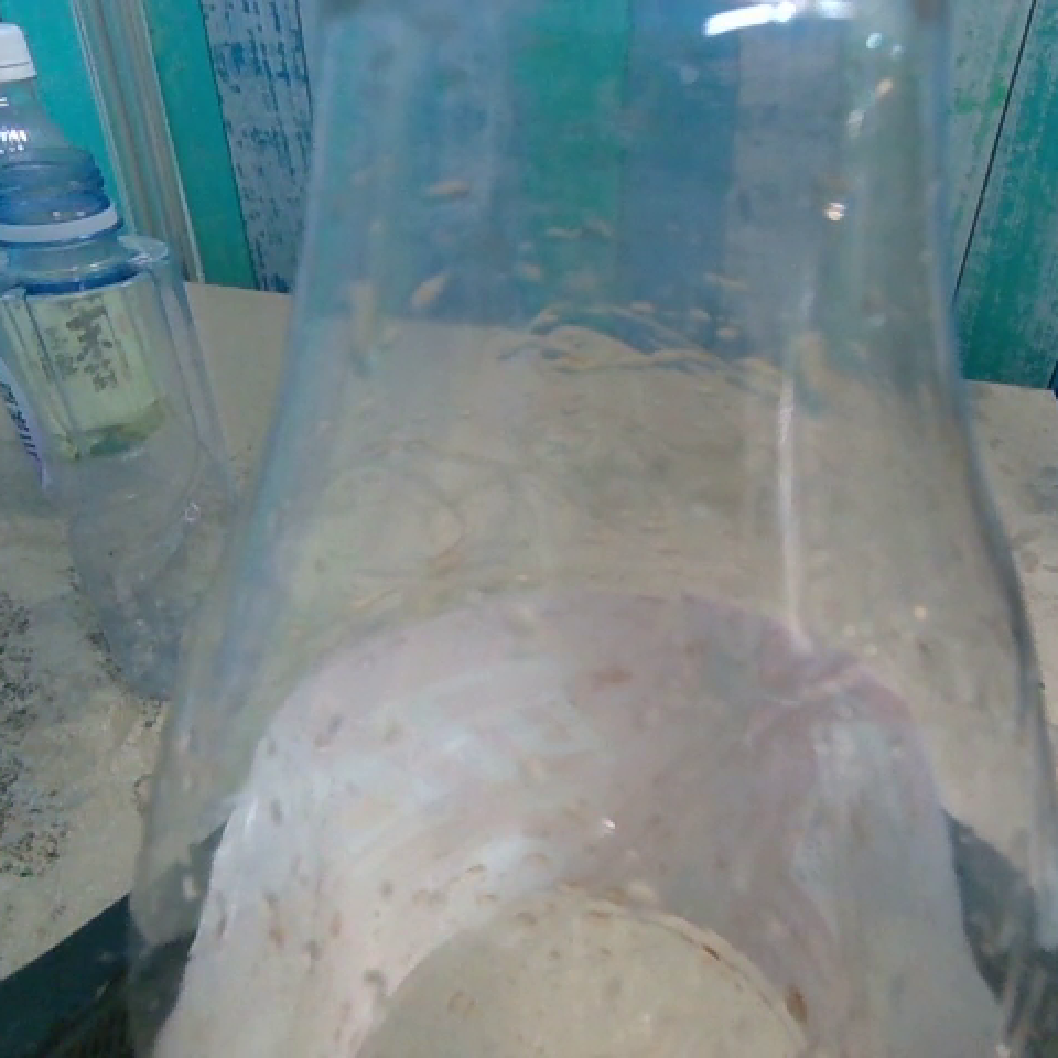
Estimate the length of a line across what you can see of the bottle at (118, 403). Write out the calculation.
Real size ≈ 14.0 cm
Edges: (15, 154), (199, 595)
Size in the image = √((199 - 15)² + (595 - 154)²) = 478 px
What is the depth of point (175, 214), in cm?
71.7
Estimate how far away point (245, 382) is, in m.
0.536
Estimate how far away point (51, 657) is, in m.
0.330
